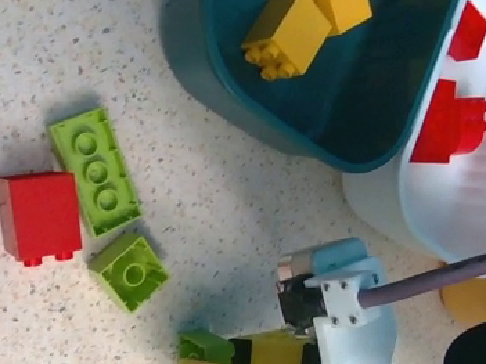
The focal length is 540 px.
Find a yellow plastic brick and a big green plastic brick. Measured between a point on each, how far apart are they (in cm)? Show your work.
Yellow plastic brick: pixel (291, 29), depth ≈ 31.3 cm
Big green plastic brick: pixel (85, 143), depth ≈ 28.5 cm
Gap across the image ≈ 13.5 cm
Depth gap = 31.3 − 28.5 = 2.8 cm
Distance = √(gap across the image² + depth gap²) = √(13.5² + 2.8²) = 13.8 cm
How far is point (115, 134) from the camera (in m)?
0.302
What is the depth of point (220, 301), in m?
0.356
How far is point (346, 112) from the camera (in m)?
0.363
